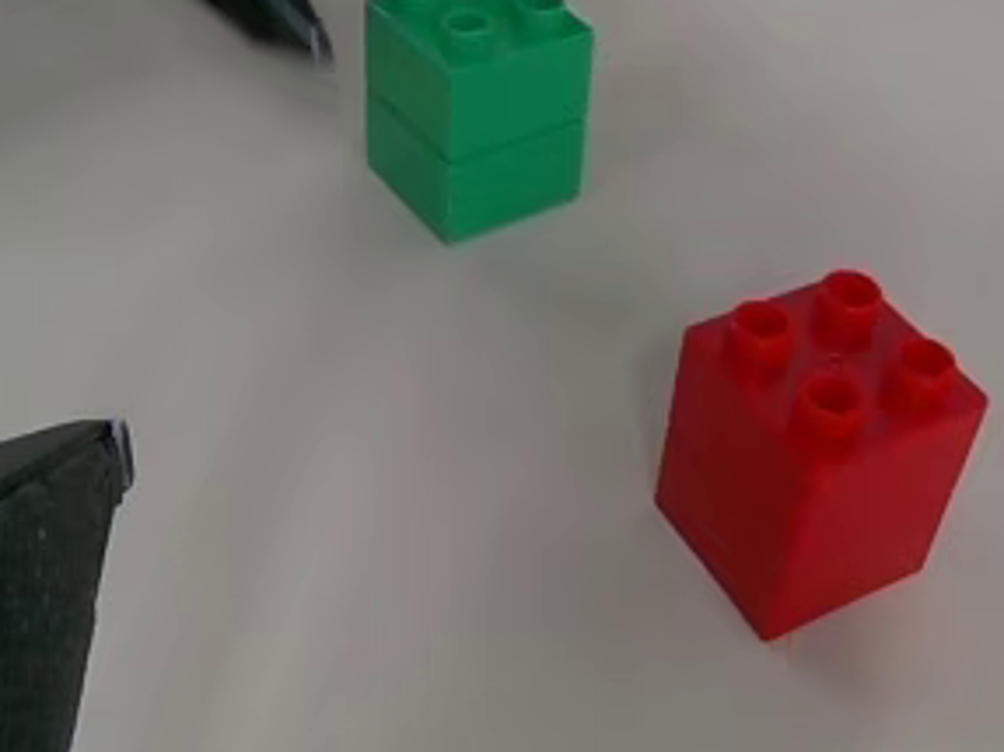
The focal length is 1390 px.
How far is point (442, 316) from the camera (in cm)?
24.9
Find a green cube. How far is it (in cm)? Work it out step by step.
Position in the image: (481, 57)
Edges: (368, 88), (578, 20)
Size in pixels = √((578 - 368)² + (88 - 20)²) = 221 px
Physical size ≈ 4.2 cm
Distance from the camera = focal length × physical size / size in pixels = 1390 × 4.2 / 221 = 26.4 cm
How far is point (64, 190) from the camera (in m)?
0.27
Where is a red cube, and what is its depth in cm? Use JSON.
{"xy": [823, 421], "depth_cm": 17.7}
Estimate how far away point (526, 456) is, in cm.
22.4
